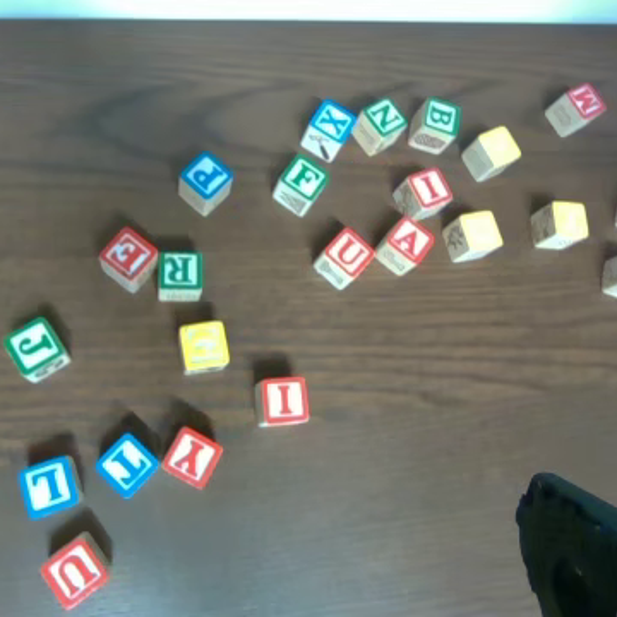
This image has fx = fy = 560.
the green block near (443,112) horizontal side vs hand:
right
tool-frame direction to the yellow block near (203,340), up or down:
down
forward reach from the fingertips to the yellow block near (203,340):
26 centimetres
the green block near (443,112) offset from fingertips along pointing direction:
41 centimetres
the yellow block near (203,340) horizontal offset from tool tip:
3 centimetres to the left
